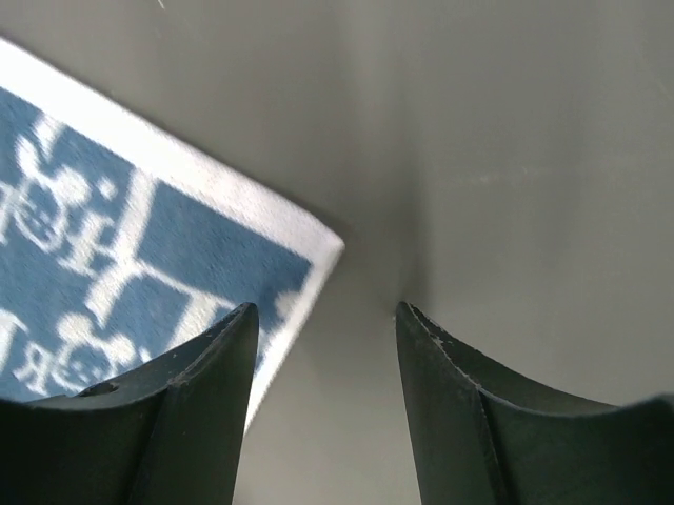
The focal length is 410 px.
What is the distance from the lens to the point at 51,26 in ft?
0.459

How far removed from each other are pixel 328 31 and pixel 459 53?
4.2cm

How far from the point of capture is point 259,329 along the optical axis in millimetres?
160

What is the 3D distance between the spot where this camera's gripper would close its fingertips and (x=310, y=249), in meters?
0.023

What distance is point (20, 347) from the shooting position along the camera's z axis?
176 millimetres

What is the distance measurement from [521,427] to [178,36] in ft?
0.484

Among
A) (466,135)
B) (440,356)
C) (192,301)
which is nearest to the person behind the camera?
(440,356)

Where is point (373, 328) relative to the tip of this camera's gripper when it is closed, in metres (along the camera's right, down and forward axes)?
(0.017, 0.007, 0.006)

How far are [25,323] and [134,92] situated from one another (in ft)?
0.358

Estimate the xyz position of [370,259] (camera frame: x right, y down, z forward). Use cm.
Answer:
(1.2, 0.1, 14.8)

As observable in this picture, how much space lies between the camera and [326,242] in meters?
0.147

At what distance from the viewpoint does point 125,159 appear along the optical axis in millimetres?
147

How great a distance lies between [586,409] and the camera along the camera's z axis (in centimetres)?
6.4

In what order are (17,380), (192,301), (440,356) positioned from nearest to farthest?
1. (440,356)
2. (192,301)
3. (17,380)

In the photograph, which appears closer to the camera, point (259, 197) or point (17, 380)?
point (259, 197)

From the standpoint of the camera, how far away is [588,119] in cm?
12.7

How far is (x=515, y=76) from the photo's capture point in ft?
0.414

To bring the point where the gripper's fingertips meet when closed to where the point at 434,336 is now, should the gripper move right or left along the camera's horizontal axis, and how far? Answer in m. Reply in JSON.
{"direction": "right", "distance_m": 0.029}

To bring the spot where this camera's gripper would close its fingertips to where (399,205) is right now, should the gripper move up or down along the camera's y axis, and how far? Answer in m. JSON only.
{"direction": "up", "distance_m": 0.037}

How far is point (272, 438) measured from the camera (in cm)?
17.4

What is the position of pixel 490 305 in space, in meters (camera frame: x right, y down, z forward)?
(0.055, 0.018, 0.146)

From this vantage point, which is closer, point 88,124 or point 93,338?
point 88,124

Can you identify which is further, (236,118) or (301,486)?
(301,486)

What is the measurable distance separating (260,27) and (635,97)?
0.118 m

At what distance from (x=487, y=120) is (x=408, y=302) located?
0.067 meters

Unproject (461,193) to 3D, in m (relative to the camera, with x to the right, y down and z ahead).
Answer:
(0.042, -0.021, 0.138)

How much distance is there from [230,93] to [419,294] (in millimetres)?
96
